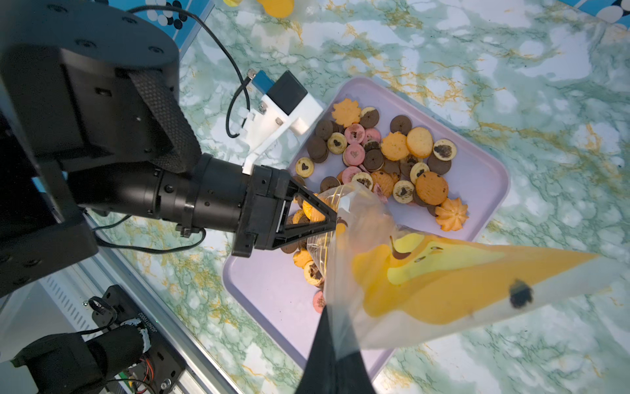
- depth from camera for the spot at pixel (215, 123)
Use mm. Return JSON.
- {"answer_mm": 400}
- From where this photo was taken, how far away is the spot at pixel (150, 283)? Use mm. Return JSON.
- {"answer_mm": 400}
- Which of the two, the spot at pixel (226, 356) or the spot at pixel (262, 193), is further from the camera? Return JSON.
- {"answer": "spot at pixel (226, 356)"}
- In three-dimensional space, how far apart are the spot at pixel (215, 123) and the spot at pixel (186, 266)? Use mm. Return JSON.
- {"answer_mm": 243}
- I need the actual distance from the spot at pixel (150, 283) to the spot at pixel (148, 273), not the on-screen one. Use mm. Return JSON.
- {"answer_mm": 17}
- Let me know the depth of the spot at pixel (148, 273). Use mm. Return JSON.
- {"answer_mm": 403}
